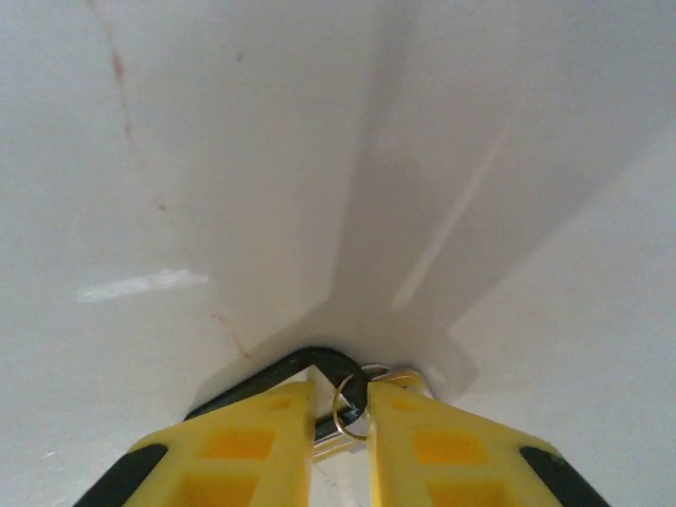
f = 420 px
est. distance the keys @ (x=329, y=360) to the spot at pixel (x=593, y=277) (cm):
5.7
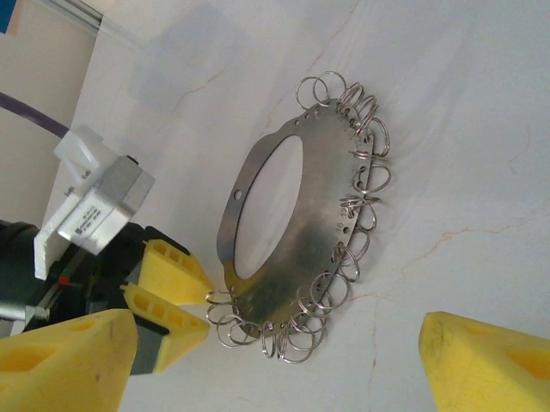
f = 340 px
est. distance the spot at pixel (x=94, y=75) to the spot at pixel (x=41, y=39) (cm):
20.2
